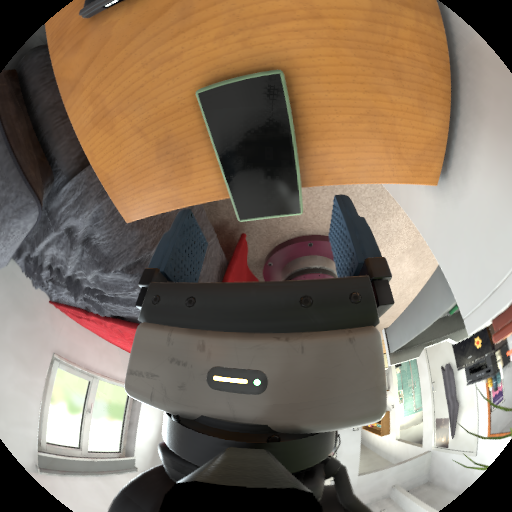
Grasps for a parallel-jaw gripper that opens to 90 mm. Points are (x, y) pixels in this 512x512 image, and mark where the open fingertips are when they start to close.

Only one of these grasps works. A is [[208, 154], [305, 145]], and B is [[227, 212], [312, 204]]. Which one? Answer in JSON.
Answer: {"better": "A", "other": "off_balance"}

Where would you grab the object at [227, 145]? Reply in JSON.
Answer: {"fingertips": [[209, 163], [308, 146]]}

